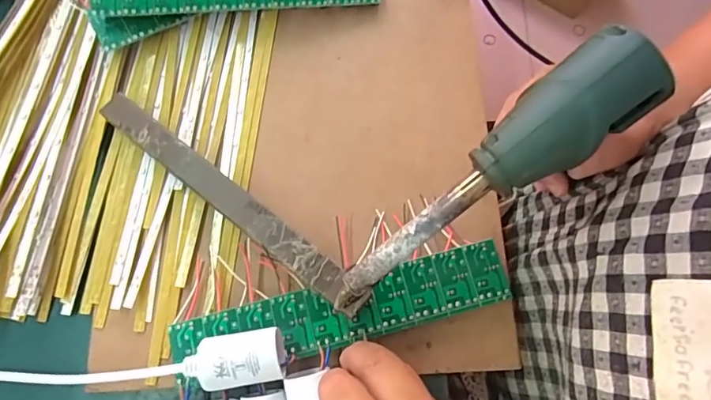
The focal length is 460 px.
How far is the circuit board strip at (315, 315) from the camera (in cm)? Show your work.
Edges: (172, 359), (503, 268)
Real span ≈ 21.2 cm
Apparent span = √((503 - 172)² + (359 - 268)²) = 343 px
Distance from the camera = focal length · real span / apparent span = 460 · 21.2 / 343 = 28.4 cm
